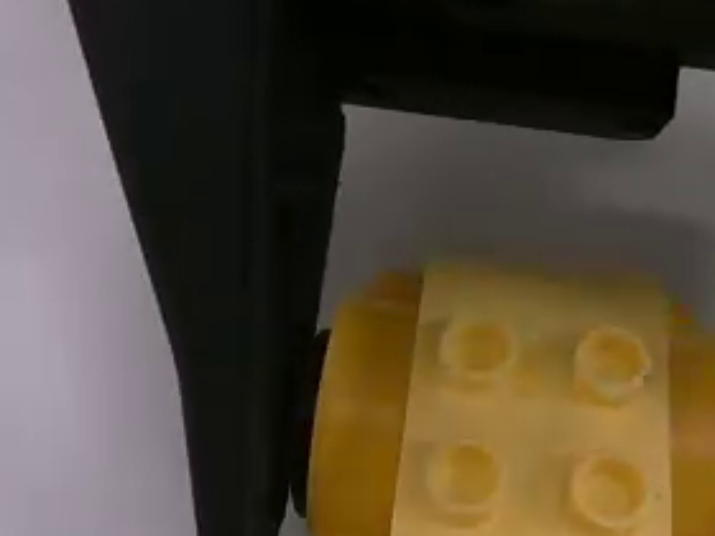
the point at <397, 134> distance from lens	18.7 cm.
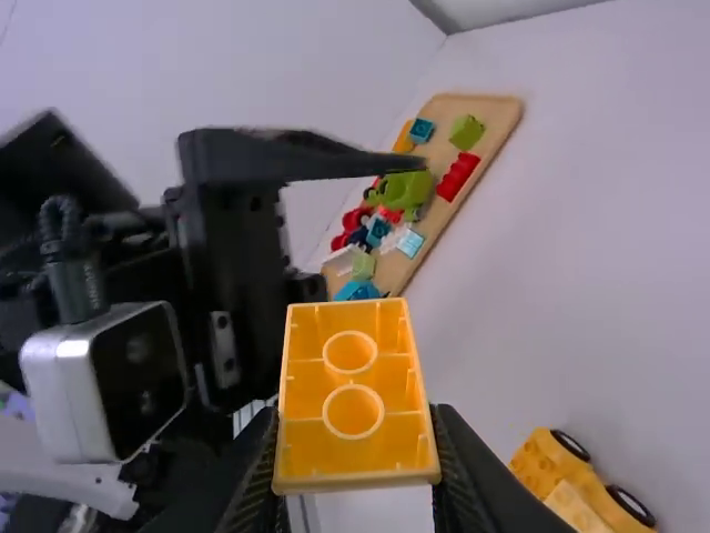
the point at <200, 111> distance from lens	76.1 cm.
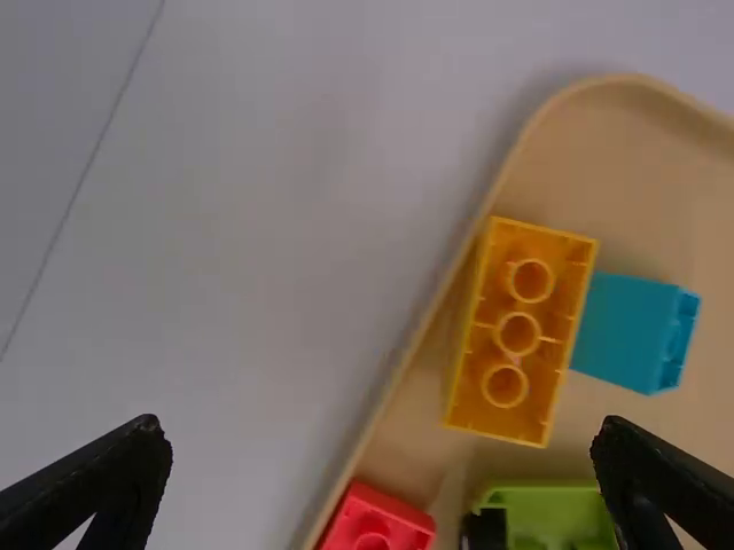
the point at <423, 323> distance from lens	15.0 cm.
